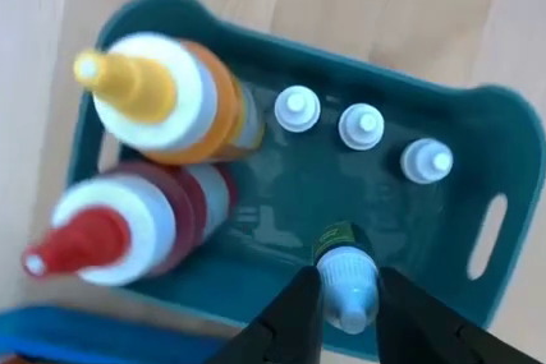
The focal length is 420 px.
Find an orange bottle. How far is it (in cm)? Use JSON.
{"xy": [177, 107], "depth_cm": 9.8}
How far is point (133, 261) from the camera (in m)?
0.105
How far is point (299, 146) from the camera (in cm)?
19.4
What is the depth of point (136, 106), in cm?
9.1
